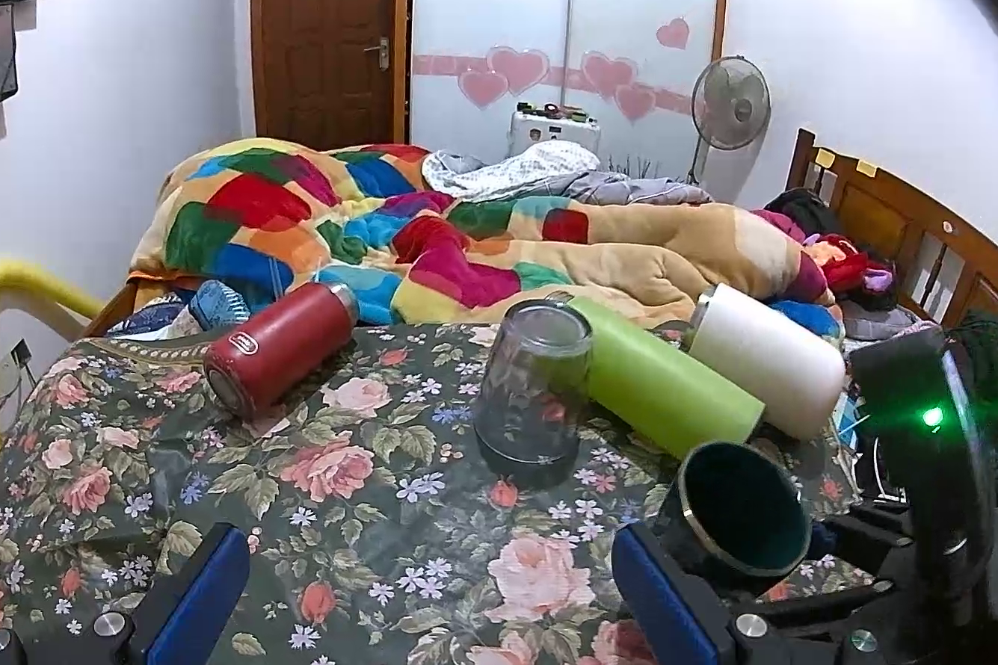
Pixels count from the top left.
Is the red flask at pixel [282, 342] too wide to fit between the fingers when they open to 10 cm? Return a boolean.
False
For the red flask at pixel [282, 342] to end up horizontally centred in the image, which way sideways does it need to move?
right
